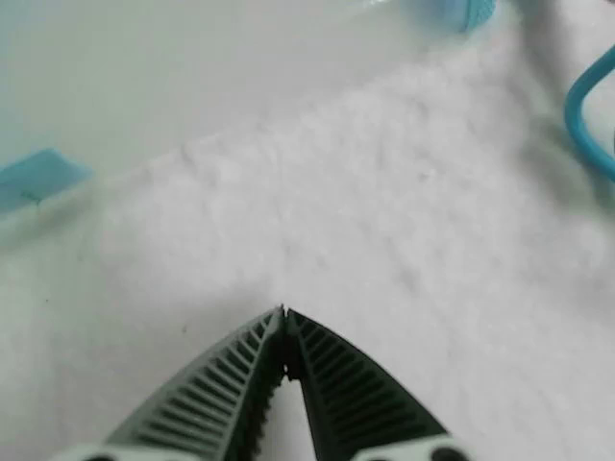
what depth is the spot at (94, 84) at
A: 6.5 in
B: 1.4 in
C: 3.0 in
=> A
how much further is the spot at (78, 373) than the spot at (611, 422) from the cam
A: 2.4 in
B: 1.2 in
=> B
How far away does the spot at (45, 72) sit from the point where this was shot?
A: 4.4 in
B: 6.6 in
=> B
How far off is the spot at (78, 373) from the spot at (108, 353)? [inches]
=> 0.5 in
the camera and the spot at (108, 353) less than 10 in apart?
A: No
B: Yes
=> B
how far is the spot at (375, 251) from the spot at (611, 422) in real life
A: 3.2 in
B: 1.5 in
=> A
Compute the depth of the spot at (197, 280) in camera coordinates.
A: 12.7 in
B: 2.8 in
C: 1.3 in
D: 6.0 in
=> D
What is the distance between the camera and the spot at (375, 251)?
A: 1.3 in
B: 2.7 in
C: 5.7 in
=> C
